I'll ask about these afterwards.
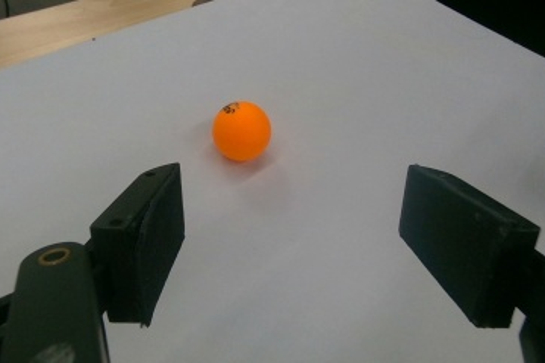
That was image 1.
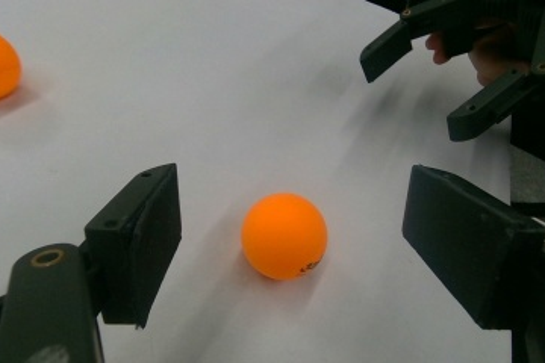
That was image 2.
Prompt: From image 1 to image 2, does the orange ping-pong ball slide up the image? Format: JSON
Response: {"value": "no"}

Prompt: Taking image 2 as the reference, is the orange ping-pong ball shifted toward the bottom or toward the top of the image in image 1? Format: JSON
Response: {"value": "toward the top"}

